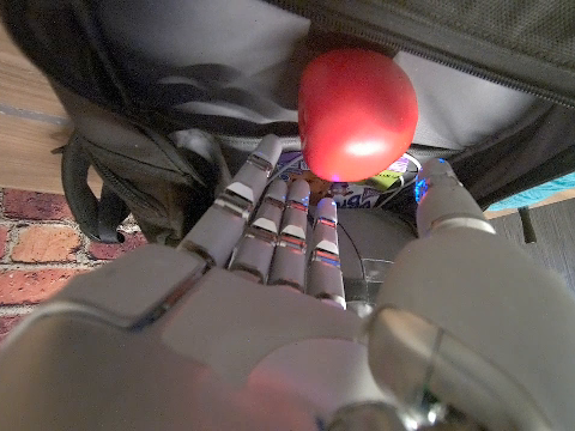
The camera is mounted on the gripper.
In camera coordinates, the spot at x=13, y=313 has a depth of 48.1 cm.
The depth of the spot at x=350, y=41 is 15.6 cm.
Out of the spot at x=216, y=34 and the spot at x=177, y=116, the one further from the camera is the spot at x=177, y=116.
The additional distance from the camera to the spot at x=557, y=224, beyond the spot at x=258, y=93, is 130.8 cm.
